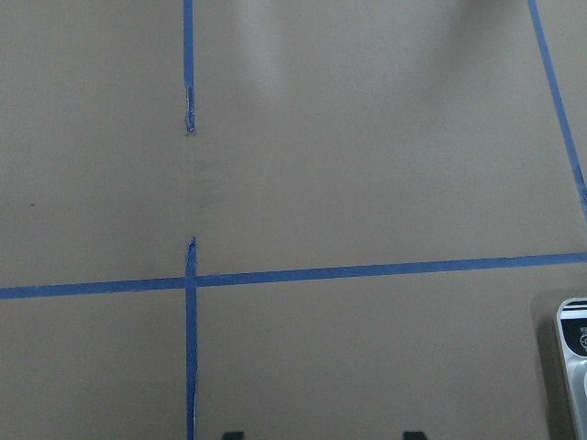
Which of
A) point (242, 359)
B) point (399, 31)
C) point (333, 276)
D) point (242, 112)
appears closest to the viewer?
point (242, 359)

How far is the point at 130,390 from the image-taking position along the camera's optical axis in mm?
362

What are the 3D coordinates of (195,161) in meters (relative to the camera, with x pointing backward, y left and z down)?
(-0.419, 0.096, -0.060)

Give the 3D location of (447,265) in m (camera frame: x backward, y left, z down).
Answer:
(-0.410, -0.147, 0.041)

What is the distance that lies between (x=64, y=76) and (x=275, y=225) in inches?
10.41

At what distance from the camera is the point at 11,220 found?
391mm

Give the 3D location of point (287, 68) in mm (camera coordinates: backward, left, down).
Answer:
(-453, 7, -164)

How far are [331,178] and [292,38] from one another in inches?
6.47

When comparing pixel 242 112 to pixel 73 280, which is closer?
pixel 73 280

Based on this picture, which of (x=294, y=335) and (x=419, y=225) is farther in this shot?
(x=419, y=225)

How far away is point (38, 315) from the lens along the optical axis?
0.372m

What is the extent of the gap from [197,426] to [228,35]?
387mm

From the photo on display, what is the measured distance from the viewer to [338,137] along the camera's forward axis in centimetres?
43.7

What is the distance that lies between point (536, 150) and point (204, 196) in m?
0.346

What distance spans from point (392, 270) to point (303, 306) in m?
0.092

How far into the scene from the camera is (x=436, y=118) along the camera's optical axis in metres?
0.450

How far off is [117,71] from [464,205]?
378mm

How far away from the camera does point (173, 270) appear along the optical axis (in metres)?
0.391

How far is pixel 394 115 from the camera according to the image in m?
0.448

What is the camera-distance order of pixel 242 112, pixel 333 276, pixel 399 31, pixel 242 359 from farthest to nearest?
pixel 399 31 > pixel 242 112 > pixel 333 276 > pixel 242 359

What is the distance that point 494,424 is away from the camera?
37.6 centimetres

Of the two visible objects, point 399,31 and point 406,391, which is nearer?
point 406,391

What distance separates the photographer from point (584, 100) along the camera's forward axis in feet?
1.538
